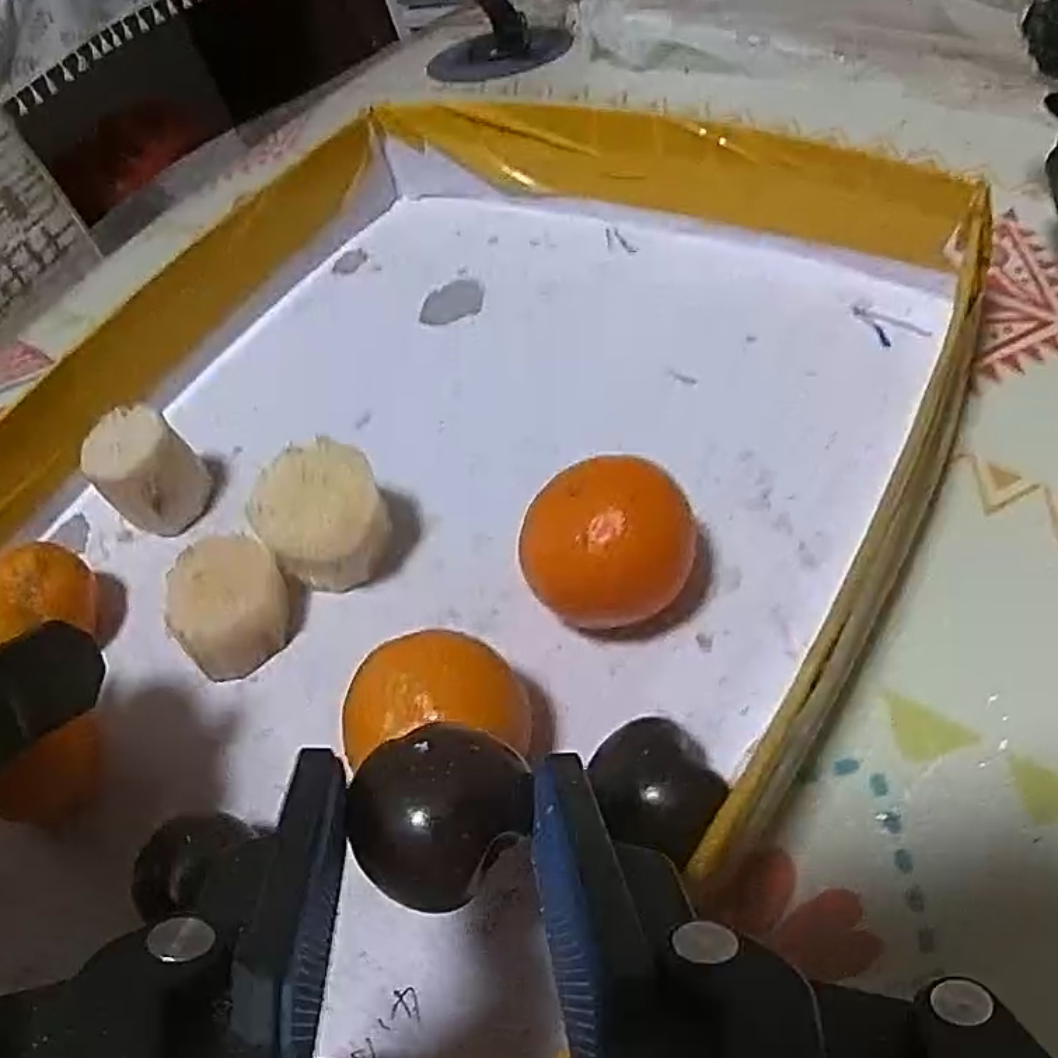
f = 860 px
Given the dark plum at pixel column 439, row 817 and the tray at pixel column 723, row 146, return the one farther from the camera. The tray.
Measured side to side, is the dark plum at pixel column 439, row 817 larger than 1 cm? Yes.
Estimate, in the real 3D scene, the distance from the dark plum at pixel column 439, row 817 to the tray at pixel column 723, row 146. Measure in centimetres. 21.5 cm.
